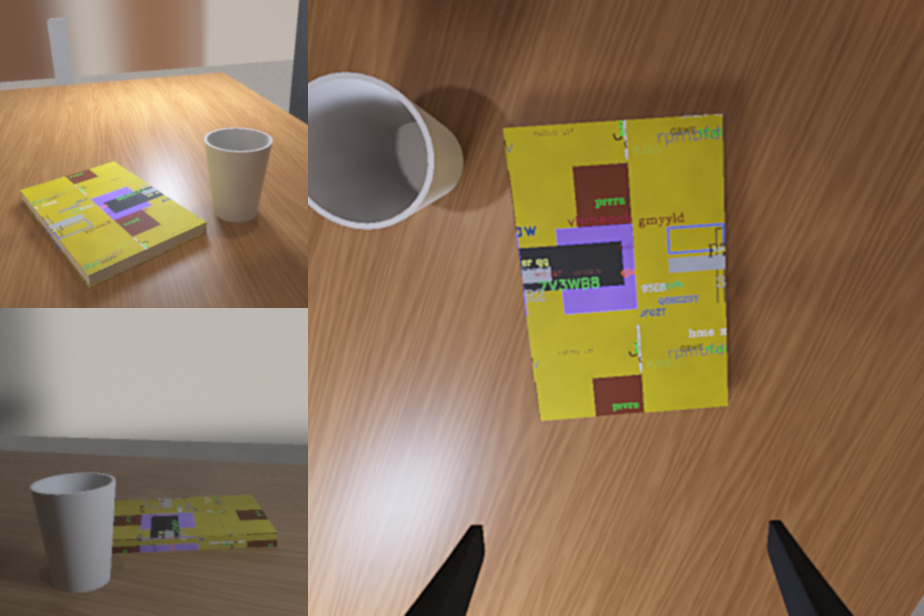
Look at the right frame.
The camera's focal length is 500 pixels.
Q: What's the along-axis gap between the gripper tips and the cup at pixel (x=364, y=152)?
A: 26.9cm
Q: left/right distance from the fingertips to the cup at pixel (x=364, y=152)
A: 17.6cm left
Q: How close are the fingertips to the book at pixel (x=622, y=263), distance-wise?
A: 28.7cm
